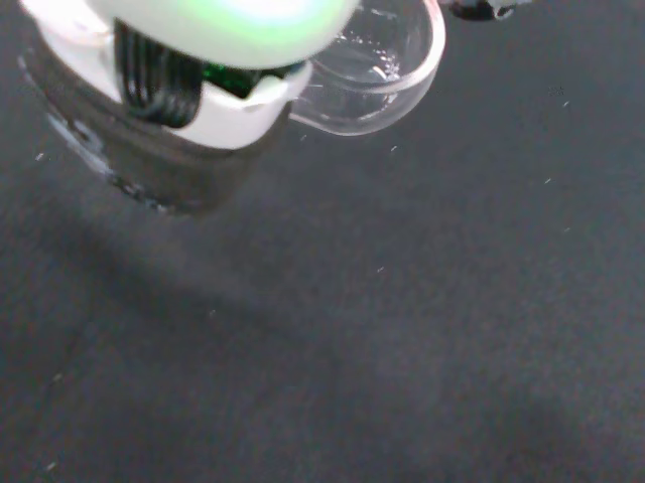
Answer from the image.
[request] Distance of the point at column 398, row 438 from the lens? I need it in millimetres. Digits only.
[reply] 152
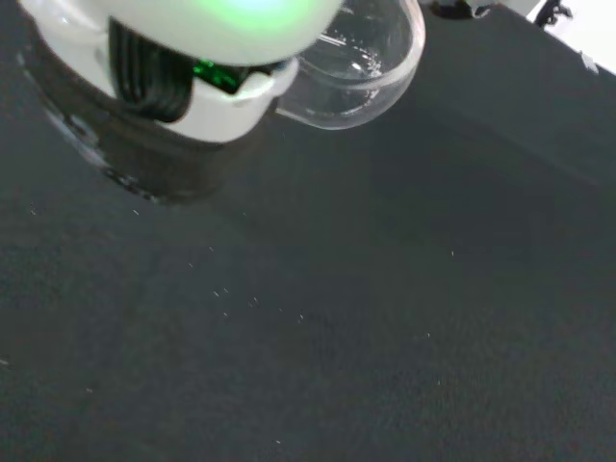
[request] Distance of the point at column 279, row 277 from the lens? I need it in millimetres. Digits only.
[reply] 265
